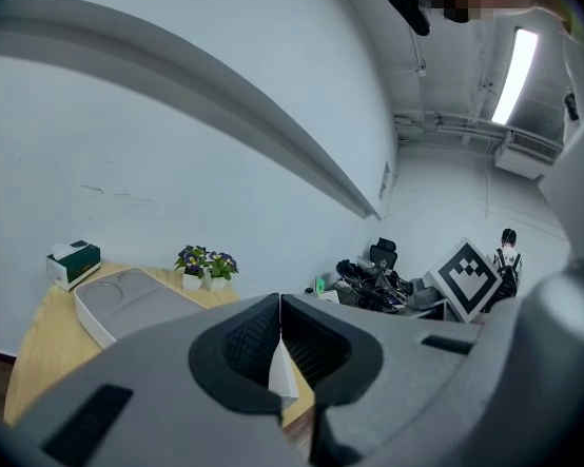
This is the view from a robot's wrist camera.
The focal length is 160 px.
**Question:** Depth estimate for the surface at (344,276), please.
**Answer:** Around 1.33 m.

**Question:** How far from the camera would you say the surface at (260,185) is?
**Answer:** The depth is 0.75 m.

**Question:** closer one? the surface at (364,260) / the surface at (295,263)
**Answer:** The surface at (295,263), by the look of it.

